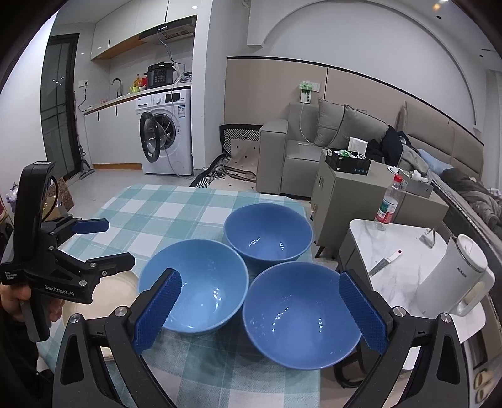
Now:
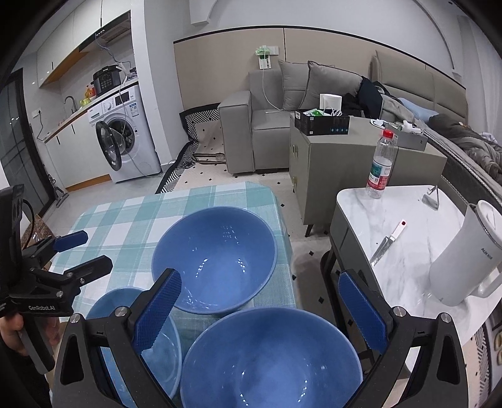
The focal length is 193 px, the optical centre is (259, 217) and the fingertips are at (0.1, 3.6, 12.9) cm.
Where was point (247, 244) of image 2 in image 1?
[284, 236]
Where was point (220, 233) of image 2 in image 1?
[262, 226]
